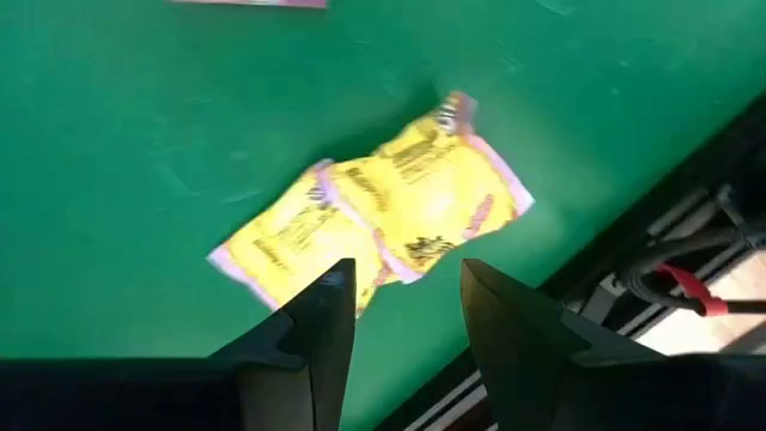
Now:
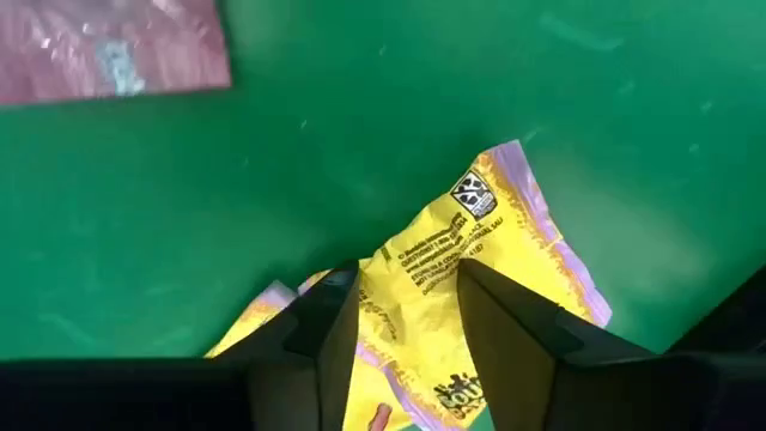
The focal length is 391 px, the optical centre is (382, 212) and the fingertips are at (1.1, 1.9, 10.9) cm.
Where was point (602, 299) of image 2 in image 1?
[524, 189]
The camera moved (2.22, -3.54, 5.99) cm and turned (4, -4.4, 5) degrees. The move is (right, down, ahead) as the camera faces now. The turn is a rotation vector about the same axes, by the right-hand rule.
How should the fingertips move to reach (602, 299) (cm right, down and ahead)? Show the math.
Same point in image 1: (524, 189)
Lens distortion: small
Corrected for the turn = (524, 189) rotated by (-4, 4.4, -5) degrees = (557, 202)
Parallax in y = 202 - 299 = -97 px
Pixels from centre = 202 - 212 = -10 px
Depth = (focal length · move down - pixels from centre · move ahead) / parallax = (391 · (-3.54) - (-10) · 5.99) / (-97) = (-1384.14 - (-59.9)) / (-97) = -1324.24 / (-97) = 13.7 cm
Right of the camera ≈ 7.9 cm
Down from the camera ≈ 3.1 cm
Offset = (right, down, depth) - fingertips = (7.9, 3.1, 13.7) - (1.1, 1.9, 10.9) = (6.8, 1.2, 2.8) cm
Between the fingers? no
